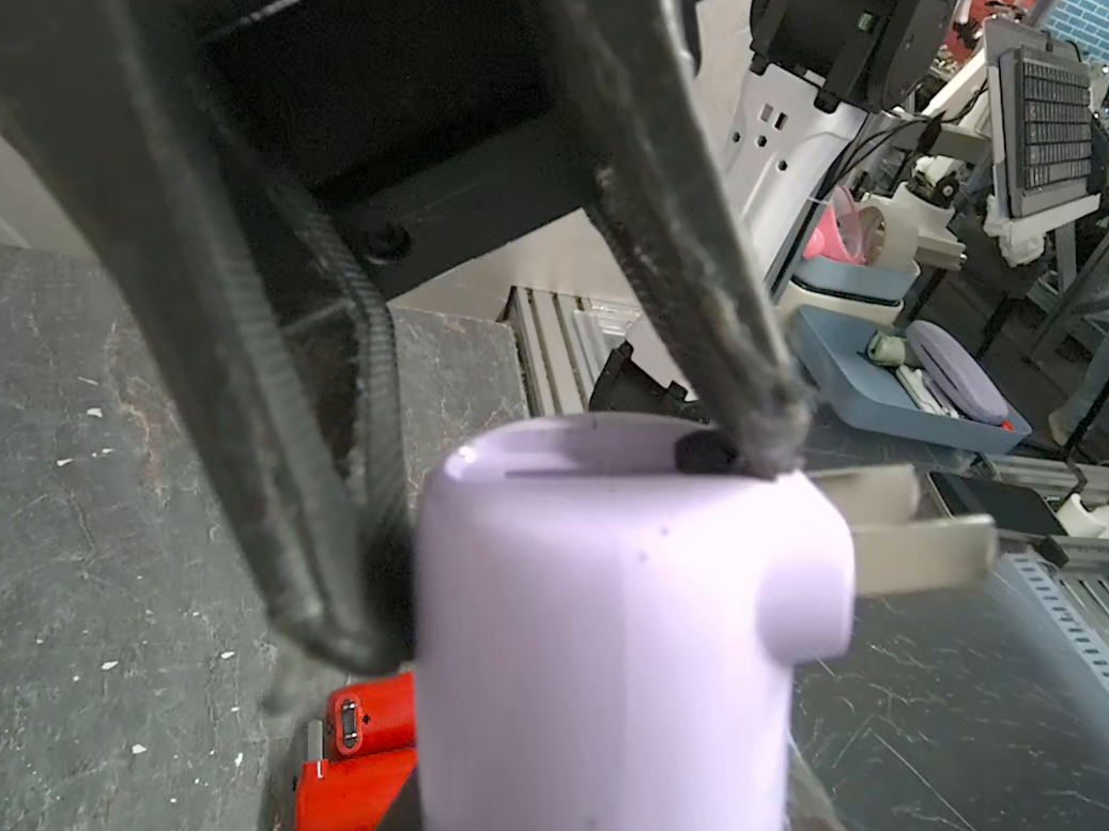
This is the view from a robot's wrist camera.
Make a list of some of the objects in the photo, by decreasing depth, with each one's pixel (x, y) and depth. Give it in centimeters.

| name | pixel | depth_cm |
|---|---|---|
| purple case | [956, 373] | 85.6 |
| blue storage tray | [866, 395] | 76.9 |

